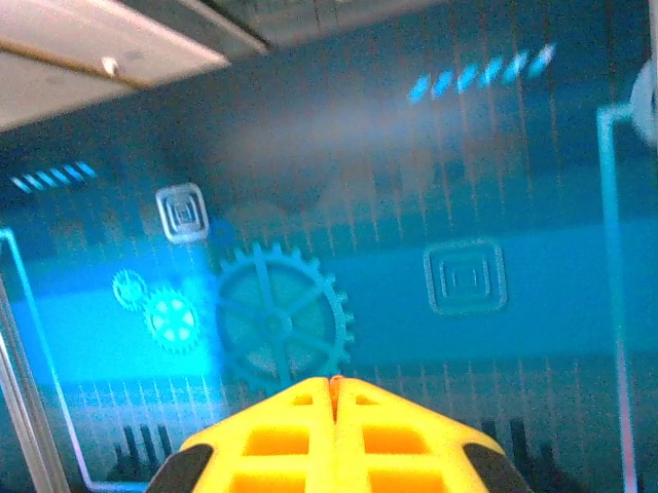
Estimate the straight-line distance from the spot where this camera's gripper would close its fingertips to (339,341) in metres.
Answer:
0.601

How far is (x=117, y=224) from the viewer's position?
74.0cm

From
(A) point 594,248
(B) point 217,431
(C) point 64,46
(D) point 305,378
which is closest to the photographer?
(B) point 217,431

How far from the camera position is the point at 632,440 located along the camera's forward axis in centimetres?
59.0

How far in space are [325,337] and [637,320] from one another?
18.11 inches

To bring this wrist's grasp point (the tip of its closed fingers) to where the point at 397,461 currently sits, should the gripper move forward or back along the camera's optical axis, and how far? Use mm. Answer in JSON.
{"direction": "back", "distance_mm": 34}

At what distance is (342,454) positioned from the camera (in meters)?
0.060

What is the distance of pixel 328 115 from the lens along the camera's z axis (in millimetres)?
608

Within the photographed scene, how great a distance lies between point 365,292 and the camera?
0.652 m

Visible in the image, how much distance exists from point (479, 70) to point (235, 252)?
18.42 inches

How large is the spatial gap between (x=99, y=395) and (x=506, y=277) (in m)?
0.826

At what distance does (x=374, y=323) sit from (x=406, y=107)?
0.337m

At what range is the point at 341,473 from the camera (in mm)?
59

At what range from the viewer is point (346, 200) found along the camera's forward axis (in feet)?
2.064

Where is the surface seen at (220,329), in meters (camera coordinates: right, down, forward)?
(-0.201, 0.144, 0.735)

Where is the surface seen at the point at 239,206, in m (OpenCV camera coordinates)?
(-0.154, -0.073, 0.676)

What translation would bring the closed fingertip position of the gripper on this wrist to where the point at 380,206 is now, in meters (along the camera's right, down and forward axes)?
(0.076, -0.102, 0.525)

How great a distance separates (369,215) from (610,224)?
1.086 ft

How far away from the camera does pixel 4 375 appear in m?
0.836

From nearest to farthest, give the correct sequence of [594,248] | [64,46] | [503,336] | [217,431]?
[217,431]
[594,248]
[503,336]
[64,46]

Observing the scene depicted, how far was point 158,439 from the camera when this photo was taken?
2.691ft

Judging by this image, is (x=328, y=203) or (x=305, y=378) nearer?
(x=328, y=203)

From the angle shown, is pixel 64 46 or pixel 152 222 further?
pixel 64 46

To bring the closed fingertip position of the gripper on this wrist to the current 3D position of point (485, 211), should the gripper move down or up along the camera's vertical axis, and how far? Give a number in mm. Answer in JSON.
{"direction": "up", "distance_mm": 92}

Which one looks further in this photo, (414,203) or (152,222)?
(152,222)

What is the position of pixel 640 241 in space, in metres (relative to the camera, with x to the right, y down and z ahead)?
(0.417, -0.012, 0.536)

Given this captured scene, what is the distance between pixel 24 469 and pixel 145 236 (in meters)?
0.606
